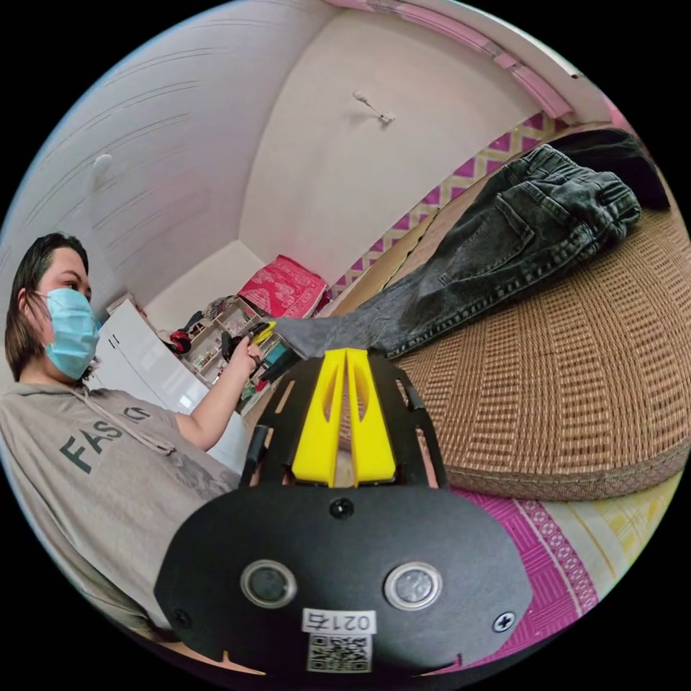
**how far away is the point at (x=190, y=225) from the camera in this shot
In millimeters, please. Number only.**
2197

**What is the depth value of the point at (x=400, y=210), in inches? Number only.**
74.6

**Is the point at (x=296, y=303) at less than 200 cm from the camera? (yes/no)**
no

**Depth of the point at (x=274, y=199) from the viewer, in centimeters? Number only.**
247.6

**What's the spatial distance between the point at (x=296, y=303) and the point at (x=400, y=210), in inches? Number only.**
82.1

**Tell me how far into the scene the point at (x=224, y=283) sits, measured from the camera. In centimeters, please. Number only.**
327.4

